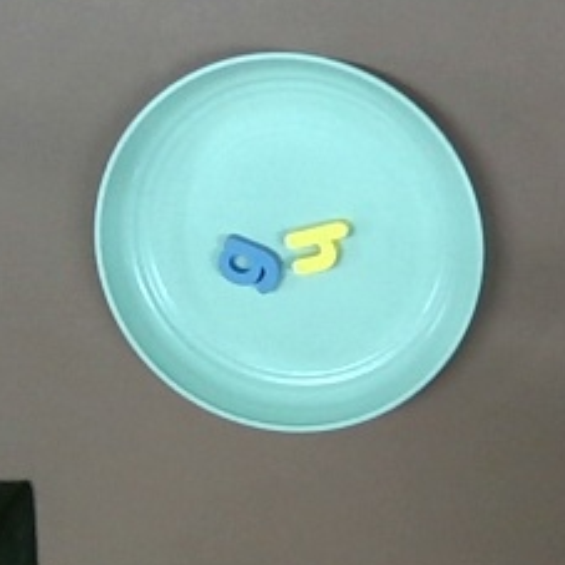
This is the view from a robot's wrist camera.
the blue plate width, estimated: 20.0 cm
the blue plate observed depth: 49.9 cm
